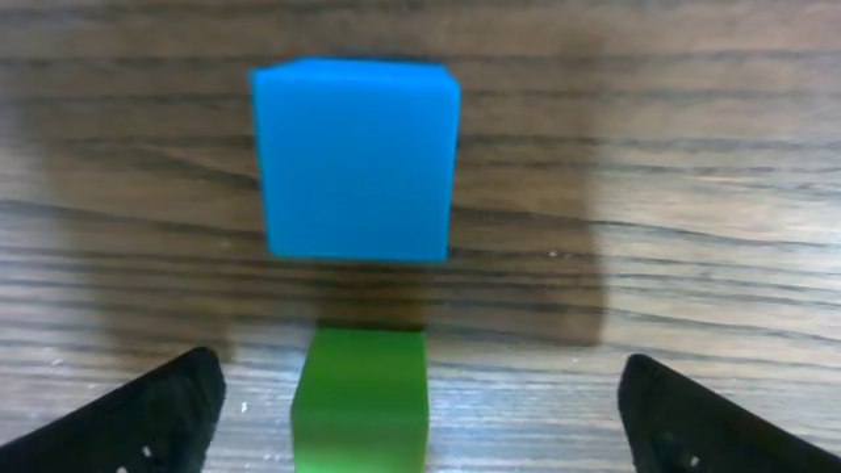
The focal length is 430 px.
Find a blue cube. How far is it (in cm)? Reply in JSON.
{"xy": [358, 117], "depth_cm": 5.6}
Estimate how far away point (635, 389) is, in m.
0.090
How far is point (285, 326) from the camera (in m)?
0.102
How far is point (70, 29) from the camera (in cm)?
7.4
